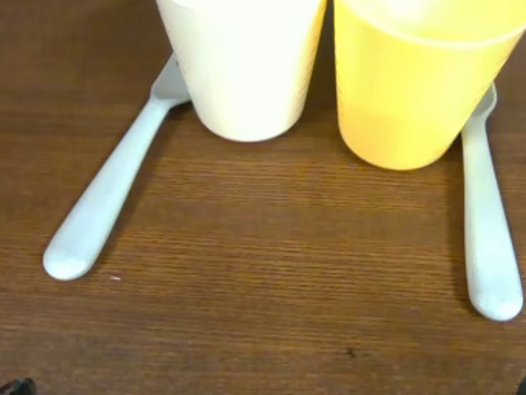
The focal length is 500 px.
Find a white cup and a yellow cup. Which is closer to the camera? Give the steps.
White cup: at (236, 19), depth ≈ 18.3 cm
Yellow cup: at (435, 3), depth ≈ 22.4 cm
Comparison: 18.3 < 22.4
Closer: white cup
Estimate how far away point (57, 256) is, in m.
0.211
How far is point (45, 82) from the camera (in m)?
0.280
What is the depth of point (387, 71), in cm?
18.8
